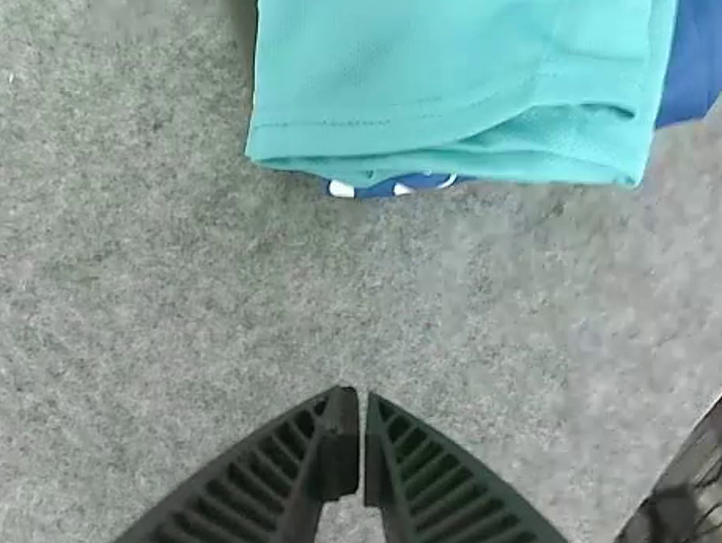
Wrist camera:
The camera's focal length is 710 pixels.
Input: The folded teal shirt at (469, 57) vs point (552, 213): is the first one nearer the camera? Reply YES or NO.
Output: YES
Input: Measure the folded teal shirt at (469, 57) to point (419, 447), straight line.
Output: 15.3 cm
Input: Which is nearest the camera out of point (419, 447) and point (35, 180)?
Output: Point (419, 447)
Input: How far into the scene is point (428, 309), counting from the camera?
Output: 28.4 cm
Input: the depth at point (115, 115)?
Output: 28.3 cm
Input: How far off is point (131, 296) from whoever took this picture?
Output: 27.8 cm
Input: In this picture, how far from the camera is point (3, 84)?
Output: 28.0 cm
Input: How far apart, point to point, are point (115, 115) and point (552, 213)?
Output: 17.7 cm
